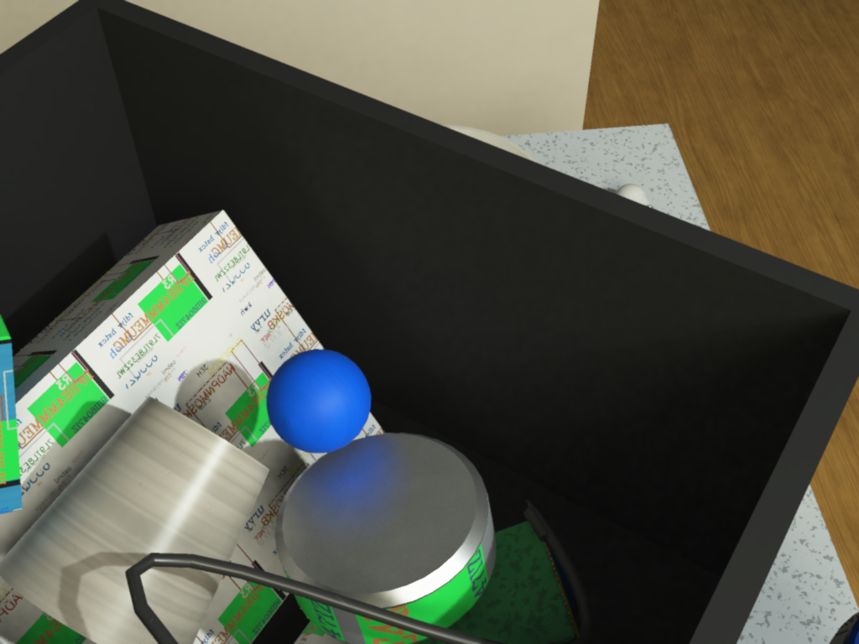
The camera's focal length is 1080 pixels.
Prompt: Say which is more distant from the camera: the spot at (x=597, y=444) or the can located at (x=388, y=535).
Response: spot at (x=597, y=444)

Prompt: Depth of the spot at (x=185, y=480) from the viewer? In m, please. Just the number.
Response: 0.398

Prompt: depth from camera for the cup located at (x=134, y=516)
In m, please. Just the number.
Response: 0.390

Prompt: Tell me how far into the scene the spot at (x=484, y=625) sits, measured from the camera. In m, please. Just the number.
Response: 0.418

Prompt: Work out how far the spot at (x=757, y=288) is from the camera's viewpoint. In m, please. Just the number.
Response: 0.418

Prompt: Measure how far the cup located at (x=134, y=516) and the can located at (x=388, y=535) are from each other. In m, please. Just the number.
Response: 0.094

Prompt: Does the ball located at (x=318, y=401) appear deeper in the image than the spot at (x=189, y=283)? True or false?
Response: False.

